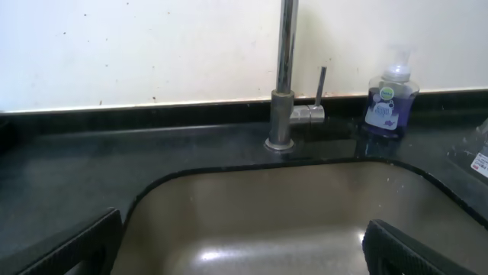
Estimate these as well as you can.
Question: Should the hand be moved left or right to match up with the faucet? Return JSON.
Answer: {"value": "right"}

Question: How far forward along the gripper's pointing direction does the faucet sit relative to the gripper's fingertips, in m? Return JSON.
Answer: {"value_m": 0.314}

